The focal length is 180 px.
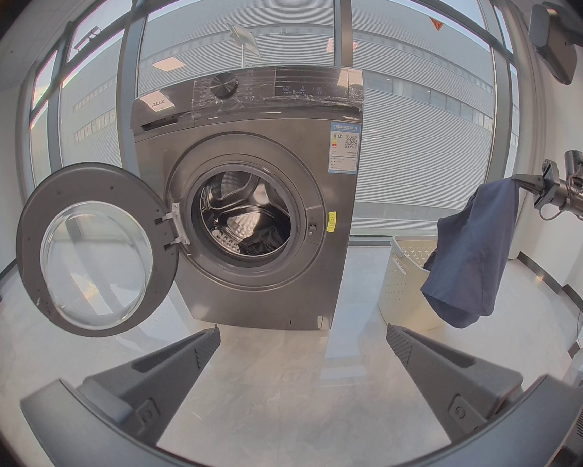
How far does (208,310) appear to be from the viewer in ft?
2.055

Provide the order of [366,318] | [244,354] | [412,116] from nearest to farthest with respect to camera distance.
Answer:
[244,354]
[366,318]
[412,116]

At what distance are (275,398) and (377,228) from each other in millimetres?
1276

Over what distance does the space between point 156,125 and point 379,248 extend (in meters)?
1.397

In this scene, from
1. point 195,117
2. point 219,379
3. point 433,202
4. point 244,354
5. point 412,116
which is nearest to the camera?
point 195,117

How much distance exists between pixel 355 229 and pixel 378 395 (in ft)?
3.599

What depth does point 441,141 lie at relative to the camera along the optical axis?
97.7cm

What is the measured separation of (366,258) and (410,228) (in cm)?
56.2

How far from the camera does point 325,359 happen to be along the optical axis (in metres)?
0.544

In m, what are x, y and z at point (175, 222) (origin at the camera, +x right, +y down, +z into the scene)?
(-0.342, -0.035, 0.467)

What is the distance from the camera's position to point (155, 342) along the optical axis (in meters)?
0.558

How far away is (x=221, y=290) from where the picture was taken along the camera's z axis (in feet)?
1.856

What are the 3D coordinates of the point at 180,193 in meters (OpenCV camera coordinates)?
(-0.305, -0.110, 0.434)

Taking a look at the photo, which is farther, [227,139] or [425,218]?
[425,218]

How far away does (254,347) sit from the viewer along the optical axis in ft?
1.941

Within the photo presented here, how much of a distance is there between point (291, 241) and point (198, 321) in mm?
590

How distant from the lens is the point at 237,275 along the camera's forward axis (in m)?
0.538

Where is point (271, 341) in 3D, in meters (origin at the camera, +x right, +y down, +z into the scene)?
(-0.080, 0.421, 0.619)

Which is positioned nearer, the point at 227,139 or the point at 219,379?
the point at 227,139

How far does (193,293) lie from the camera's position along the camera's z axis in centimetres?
59.0

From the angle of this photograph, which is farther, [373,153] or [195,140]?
[373,153]

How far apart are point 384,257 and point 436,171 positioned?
80.9cm

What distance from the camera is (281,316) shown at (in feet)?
2.003
